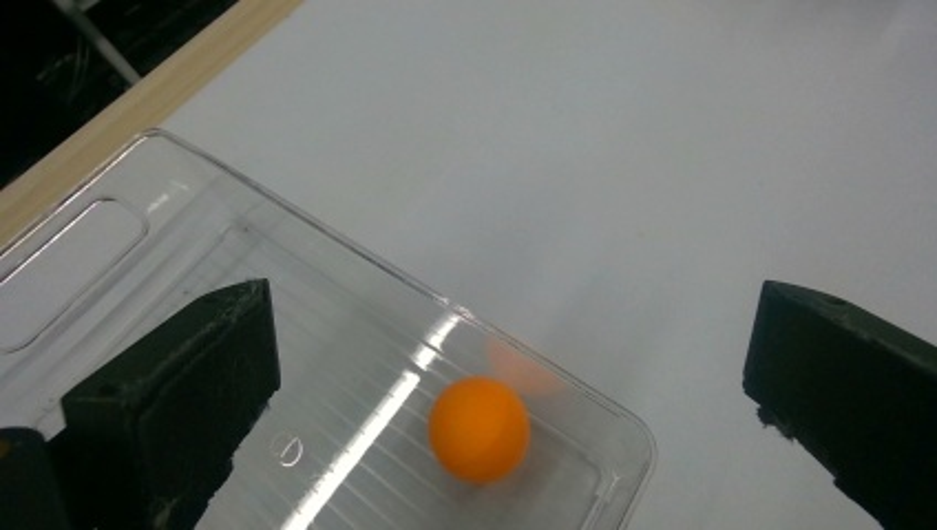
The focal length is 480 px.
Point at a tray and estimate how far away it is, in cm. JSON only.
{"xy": [171, 228], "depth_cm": 30.3}
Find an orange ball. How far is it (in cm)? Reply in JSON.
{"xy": [480, 425], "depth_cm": 17.7}
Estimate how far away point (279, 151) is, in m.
0.32
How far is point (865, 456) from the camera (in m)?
0.07
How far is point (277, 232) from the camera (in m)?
0.29
